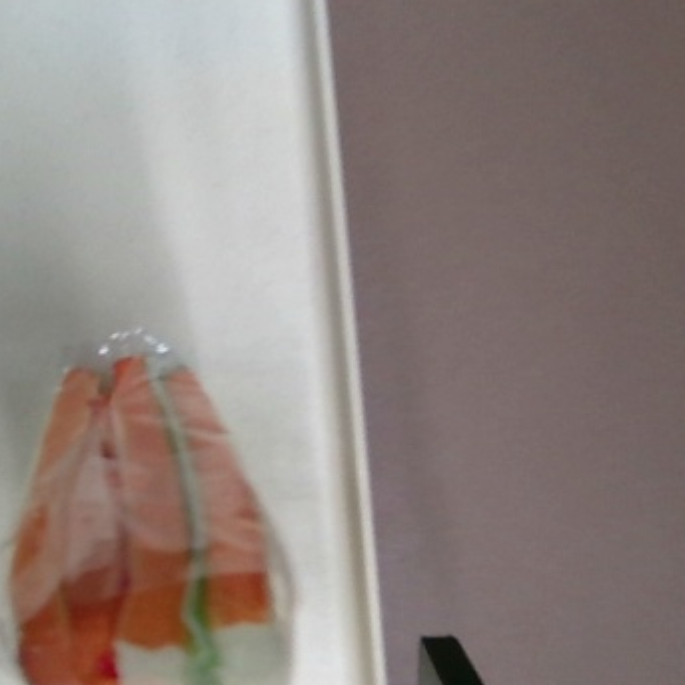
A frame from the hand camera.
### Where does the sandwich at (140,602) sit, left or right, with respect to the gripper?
Left.

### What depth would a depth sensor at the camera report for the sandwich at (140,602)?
15.4cm.

